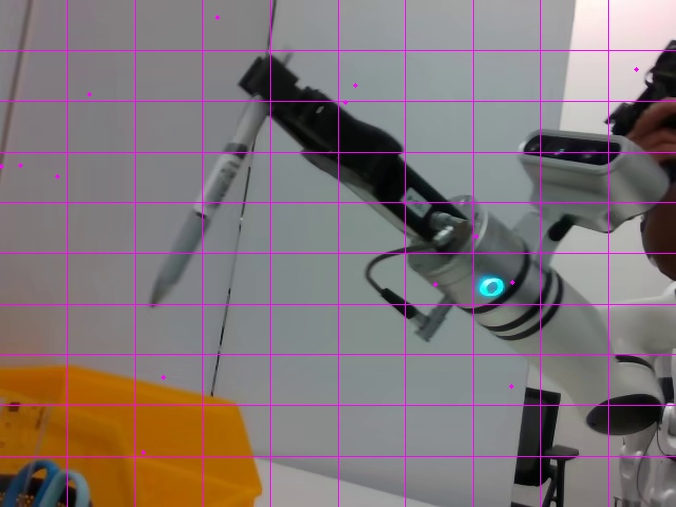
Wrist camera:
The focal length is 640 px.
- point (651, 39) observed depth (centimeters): 239.6
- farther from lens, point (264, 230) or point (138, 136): point (264, 230)
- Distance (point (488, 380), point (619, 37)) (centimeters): 211.2
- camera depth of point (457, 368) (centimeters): 79.4
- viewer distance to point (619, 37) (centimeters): 243.3
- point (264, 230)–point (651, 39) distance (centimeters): 211.7
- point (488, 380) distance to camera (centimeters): 78.2
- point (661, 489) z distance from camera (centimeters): 156.8
